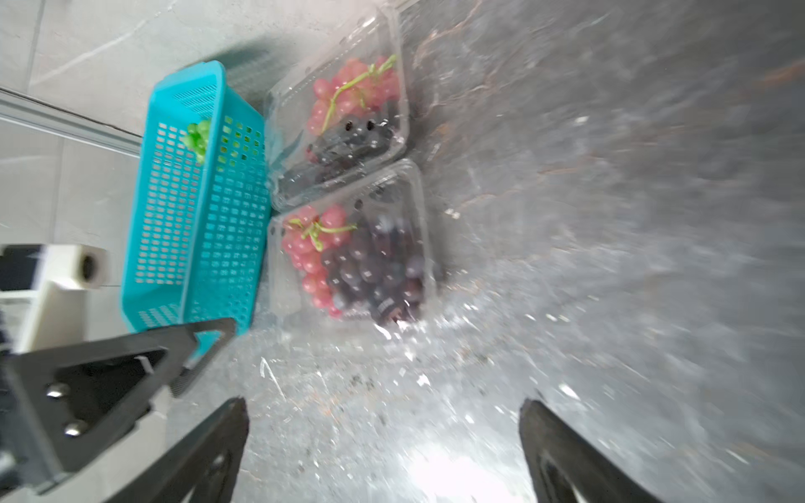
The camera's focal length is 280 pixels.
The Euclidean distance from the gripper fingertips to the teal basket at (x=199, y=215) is 0.313 meters.
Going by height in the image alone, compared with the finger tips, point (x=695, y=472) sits lower.
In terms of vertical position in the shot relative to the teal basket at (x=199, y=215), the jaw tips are further down.
